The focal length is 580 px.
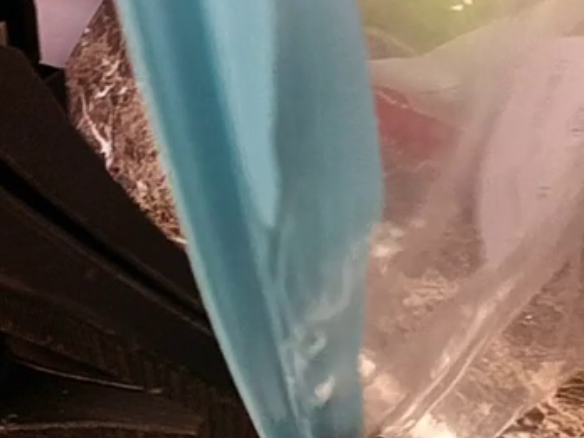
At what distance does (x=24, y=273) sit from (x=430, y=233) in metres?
0.203

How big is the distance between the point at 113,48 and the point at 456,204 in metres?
0.415

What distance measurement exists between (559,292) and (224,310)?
189 millimetres

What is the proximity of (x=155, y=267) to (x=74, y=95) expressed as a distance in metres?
0.541

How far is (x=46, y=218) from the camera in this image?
0.075 meters

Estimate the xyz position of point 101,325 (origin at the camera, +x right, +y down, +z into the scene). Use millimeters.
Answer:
(-23, 13, 68)

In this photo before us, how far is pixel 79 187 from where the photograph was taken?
7.7 centimetres

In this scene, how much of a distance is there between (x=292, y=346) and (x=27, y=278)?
0.111 feet

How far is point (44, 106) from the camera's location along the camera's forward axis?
0.273ft

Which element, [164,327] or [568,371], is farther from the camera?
[568,371]

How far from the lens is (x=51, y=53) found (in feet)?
1.972

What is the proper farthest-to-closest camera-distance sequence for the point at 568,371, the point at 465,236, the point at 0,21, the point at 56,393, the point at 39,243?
the point at 465,236 > the point at 568,371 > the point at 0,21 > the point at 56,393 > the point at 39,243

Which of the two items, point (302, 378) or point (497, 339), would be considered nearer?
point (302, 378)

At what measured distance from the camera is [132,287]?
7.2 cm

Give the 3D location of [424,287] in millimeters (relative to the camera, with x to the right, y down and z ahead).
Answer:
(58, 30, 246)

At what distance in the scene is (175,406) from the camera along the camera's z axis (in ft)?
0.268

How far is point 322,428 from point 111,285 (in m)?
0.036

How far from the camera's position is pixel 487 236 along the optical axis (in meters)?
0.231

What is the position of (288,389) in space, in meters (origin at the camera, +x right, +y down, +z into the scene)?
(-0.001, 0.022, 0.073)

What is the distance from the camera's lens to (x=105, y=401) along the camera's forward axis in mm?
86

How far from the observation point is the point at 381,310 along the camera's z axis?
25.6 cm

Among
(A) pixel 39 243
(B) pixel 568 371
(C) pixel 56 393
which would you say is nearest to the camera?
(A) pixel 39 243
